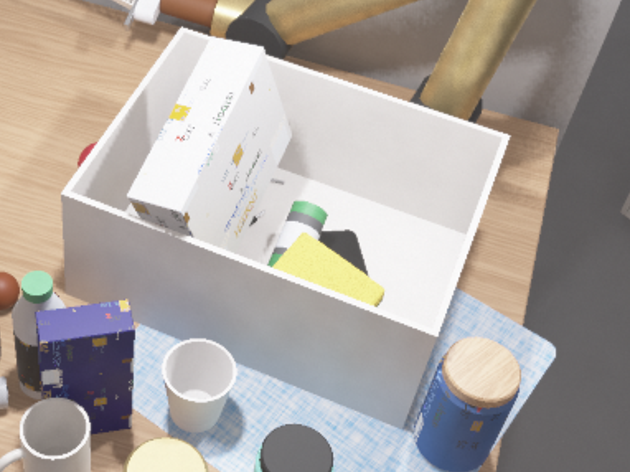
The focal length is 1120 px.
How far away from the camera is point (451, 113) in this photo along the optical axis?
132.0cm

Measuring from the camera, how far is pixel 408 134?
1.312 metres

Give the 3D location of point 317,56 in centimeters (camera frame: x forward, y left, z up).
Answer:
(157.8, -0.3, 25.1)

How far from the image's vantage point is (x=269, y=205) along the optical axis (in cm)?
138.2

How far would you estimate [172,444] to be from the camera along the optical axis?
1.115 meters

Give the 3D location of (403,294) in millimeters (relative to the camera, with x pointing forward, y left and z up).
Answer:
(1321, -101, -67)

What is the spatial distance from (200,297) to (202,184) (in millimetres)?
132

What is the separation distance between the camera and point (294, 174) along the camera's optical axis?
142.2 cm

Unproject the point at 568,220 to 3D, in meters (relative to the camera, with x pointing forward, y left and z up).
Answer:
(2.446, -0.530, 0.034)

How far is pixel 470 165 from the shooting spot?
1.314 m

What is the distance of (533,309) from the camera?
7.464ft

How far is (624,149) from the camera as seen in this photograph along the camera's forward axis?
8.573 ft

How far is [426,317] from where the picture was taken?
130.4 centimetres
